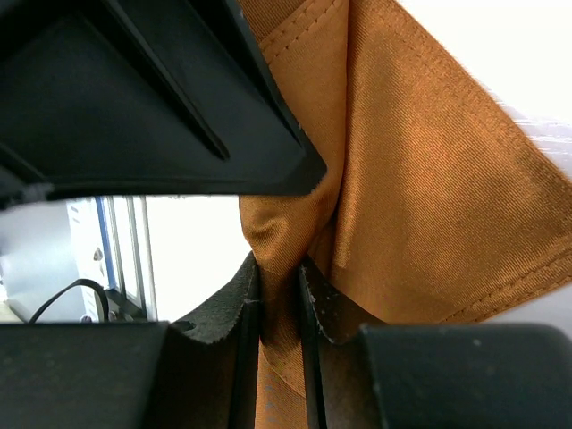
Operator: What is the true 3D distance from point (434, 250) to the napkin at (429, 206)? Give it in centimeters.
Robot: roughly 1.5 cm
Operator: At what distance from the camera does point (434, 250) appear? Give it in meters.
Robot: Looks like 0.111 m.
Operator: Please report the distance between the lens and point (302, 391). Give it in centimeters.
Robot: I'd estimate 13.8 cm.
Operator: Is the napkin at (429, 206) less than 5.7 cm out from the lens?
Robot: no
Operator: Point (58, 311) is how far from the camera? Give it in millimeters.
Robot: Close to 433 mm.
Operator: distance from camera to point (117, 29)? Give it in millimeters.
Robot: Approximately 73 mm.
